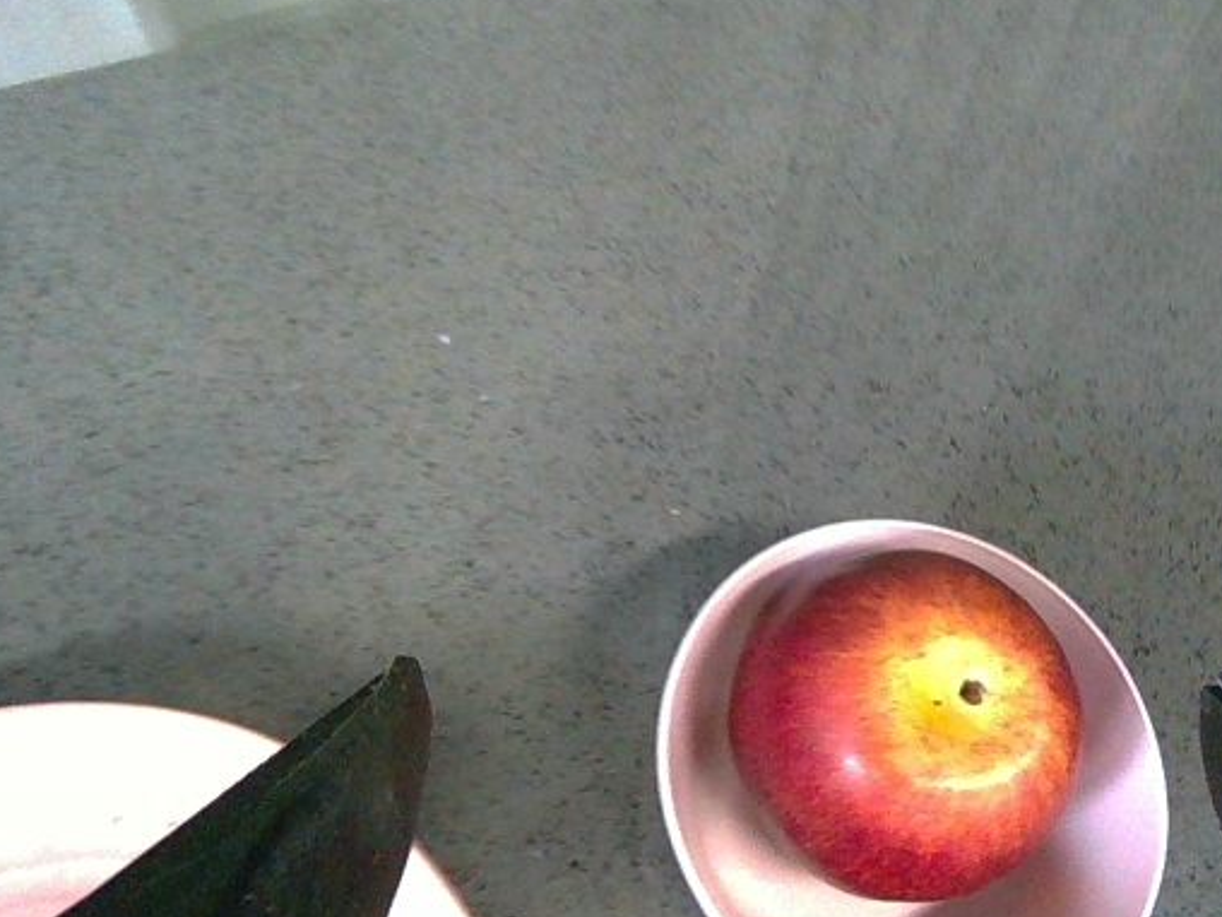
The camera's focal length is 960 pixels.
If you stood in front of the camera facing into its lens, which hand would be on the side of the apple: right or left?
left

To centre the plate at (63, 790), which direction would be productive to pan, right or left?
left

